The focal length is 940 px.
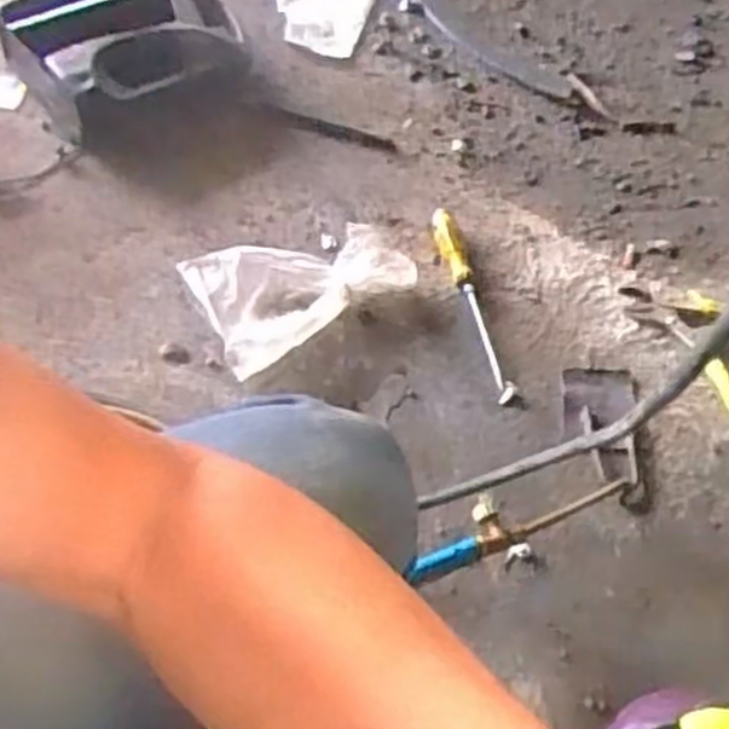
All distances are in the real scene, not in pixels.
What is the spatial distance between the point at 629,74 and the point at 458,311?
0.511 meters

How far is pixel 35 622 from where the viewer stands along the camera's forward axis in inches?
18.50

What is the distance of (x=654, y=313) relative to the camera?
3.634 ft

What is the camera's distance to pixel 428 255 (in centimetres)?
113.4

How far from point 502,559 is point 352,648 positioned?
616mm

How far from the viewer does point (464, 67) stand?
1334 millimetres

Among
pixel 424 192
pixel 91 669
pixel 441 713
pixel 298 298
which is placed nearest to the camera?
pixel 441 713

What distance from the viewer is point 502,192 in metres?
1.204

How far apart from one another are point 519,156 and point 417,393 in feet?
1.323

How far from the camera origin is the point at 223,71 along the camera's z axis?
1238 mm

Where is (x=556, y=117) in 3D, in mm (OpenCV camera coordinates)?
(265, -340, 1282)

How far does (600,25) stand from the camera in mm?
1416

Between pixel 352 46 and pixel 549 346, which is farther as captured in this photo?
pixel 352 46

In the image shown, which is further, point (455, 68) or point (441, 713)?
point (455, 68)

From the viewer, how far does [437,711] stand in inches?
12.44

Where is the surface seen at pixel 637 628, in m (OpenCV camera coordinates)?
(0.264, 0.255, 0.905)

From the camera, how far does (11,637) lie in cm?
46.6

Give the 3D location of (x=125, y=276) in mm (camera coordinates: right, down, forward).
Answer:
(-278, -103, 1105)

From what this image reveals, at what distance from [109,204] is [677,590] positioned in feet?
2.577

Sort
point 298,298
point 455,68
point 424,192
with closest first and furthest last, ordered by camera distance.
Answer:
point 298,298
point 424,192
point 455,68

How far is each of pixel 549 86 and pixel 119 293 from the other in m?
0.663

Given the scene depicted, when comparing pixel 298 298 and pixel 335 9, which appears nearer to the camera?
pixel 298 298

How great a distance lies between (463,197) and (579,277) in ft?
0.595
